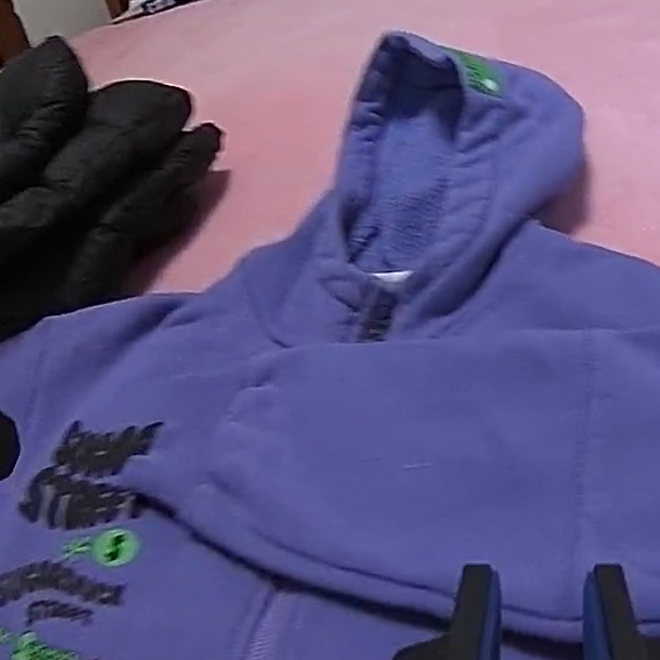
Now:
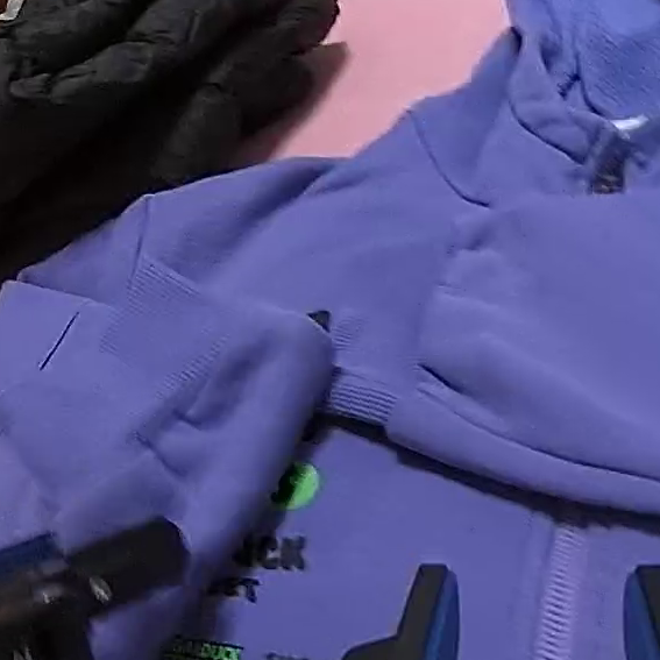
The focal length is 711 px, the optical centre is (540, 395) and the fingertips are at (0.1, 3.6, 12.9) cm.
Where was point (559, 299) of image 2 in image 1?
[302, 429]
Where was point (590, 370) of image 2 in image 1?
[310, 483]
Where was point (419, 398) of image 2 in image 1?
[196, 495]
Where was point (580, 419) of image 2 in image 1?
[289, 519]
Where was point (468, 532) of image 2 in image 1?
[219, 591]
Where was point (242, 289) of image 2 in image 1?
[108, 398]
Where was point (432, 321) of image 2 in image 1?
[215, 440]
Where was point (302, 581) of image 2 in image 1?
[119, 614]
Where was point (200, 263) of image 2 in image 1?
[83, 376]
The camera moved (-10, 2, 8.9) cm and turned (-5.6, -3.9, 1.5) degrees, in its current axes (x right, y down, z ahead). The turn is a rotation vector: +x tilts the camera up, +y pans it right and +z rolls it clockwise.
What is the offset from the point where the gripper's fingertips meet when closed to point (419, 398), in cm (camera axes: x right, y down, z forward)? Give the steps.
In image 1: (196, 495)
Lens distortion: too large to triangulate
Depth ~ 23.3 cm
Right of the camera = (x - centre x) * depth / focal length = (419 - 540) * 23.3 / 711 = -4.0 cm
Down from the camera = (y - centre y) * depth / focal length = (398 - 395) * 23.3 / 711 = 0.1 cm
Offset = (right, down, depth) - fingertips = (-4.0, 0.1, 23.3) - (0.1, 3.6, 12.9) = (-4.1, -3.5, 10.4) cm
Between the fingers? no
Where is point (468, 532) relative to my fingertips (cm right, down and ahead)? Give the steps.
In image 1: (219, 591)
Lens distortion: too large to triangulate
Depth ~ 20.9 cm
Right of the camera = (x - centre x) * depth / focal length = (468 - 540) * 20.9 / 711 = -2.1 cm
Down from the camera = (y - centre y) * depth / focal length = (532 - 395) * 20.9 / 711 = 4.0 cm
Offset = (right, down, depth) - fingertips = (-2.1, 4.0, 20.9) - (0.1, 3.6, 12.9) = (-2.2, 0.4, 8.0) cm
Between the fingers? no
